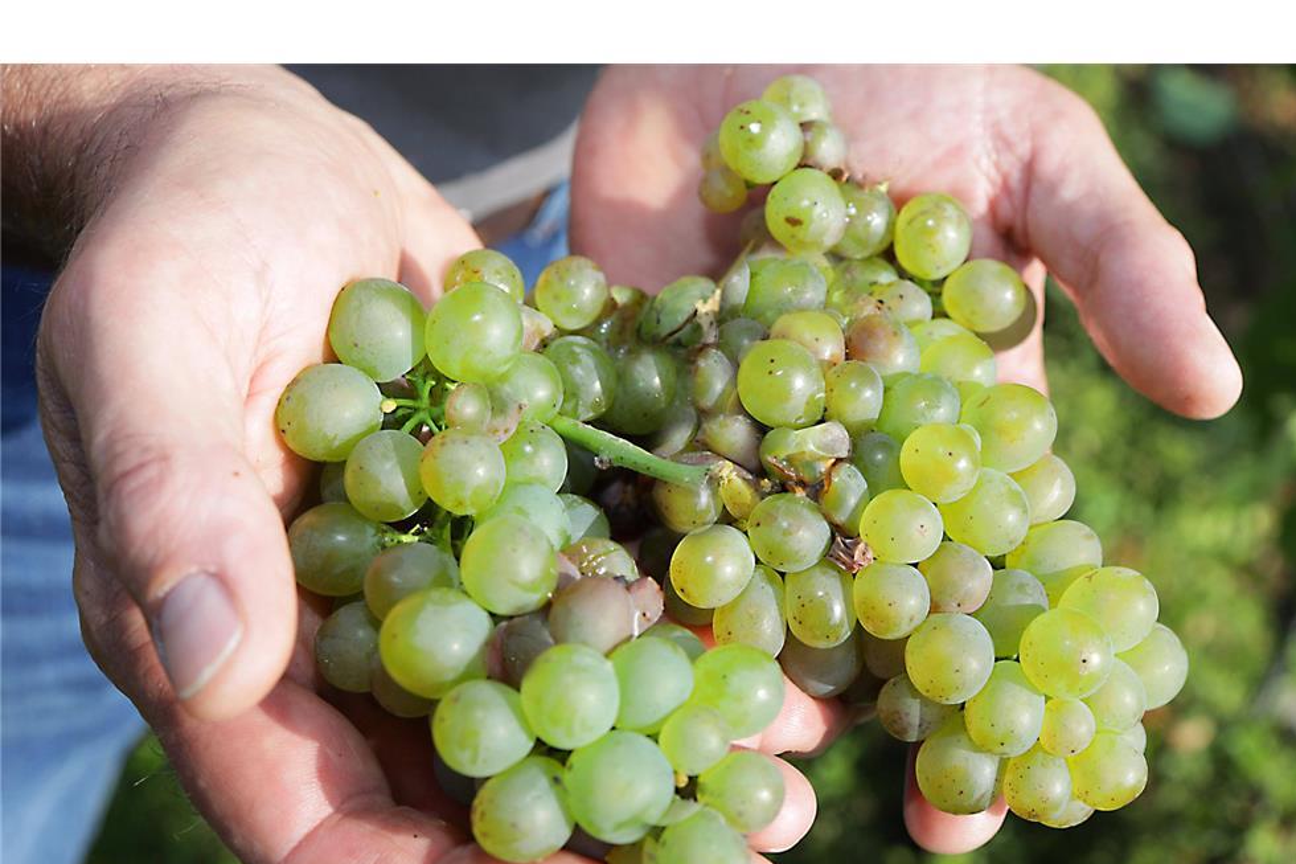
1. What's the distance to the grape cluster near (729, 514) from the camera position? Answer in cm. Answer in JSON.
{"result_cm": 30.2}
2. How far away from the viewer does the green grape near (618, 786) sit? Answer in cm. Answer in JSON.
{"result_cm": 26.1}
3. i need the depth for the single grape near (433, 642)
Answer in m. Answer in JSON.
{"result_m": 0.266}
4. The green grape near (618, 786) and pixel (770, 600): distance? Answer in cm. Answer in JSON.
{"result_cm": 4.3}
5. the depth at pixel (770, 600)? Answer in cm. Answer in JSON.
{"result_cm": 29.3}
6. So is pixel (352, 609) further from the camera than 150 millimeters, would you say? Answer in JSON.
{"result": true}
